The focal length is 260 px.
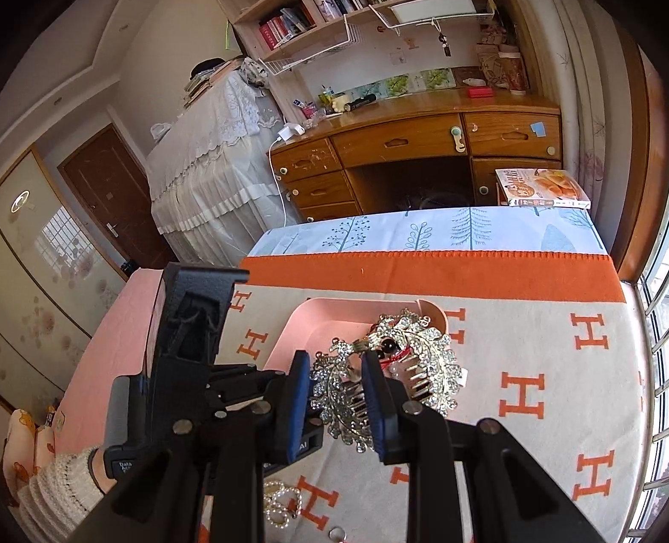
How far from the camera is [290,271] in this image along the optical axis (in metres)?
0.452

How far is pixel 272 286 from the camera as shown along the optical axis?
439 mm

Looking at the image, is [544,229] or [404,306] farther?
[544,229]

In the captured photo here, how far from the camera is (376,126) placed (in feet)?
2.669

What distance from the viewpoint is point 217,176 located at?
1209 mm

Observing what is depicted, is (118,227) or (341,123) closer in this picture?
(341,123)

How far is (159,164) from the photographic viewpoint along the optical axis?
1.633m

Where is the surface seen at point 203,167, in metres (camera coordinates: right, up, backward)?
(-0.751, 0.610, -1.280)

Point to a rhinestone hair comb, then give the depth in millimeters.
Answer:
(424, 363), 121 millimeters

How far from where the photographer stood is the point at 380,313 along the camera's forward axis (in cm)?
28.0

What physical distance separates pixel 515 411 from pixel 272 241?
53.5 centimetres

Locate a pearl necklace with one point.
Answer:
(279, 503)

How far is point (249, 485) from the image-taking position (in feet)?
0.142

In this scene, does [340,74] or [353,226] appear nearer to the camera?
[353,226]

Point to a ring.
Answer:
(336, 535)

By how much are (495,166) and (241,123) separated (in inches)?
45.04

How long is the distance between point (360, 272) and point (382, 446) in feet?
1.034

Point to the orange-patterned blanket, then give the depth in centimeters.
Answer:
[547,337], 19.3 centimeters

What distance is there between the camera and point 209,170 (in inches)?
49.02

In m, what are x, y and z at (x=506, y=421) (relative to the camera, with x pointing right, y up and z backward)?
(0.152, -0.128, -0.163)

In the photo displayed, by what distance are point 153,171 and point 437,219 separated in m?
2.328
